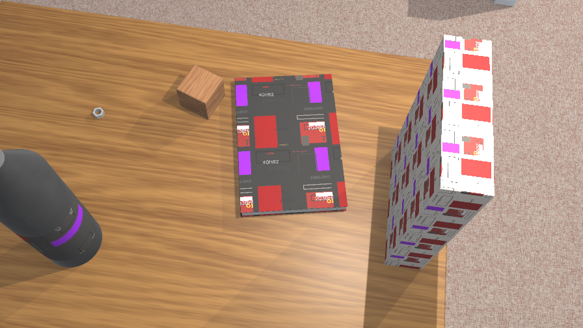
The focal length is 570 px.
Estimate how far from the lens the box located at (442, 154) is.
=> 62.4 centimeters.
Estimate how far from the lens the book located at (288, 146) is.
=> 95.2 centimeters.
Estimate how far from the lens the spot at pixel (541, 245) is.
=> 185.1 centimeters.
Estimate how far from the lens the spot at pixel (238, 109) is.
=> 97.7 centimeters.
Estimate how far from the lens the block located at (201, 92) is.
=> 94.6 centimeters.
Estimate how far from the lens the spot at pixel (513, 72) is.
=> 212.6 centimeters.
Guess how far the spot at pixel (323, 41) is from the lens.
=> 215.0 centimeters.
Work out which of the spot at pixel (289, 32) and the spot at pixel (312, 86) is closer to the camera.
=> The spot at pixel (312, 86).
